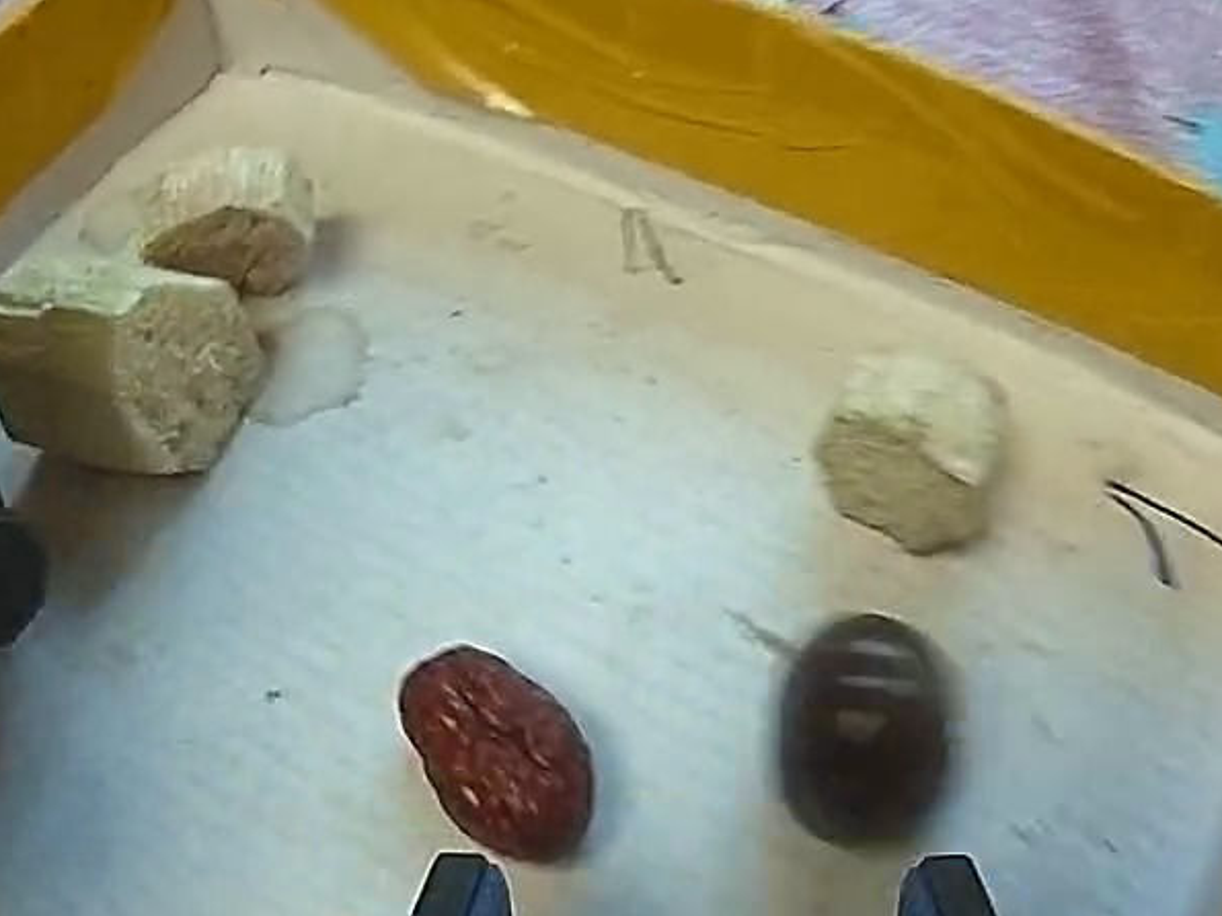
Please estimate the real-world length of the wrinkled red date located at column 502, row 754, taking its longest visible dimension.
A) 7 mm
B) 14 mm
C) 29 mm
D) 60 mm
C
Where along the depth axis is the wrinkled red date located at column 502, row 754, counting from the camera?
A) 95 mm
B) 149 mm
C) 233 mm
B
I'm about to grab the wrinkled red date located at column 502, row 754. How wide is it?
19 mm
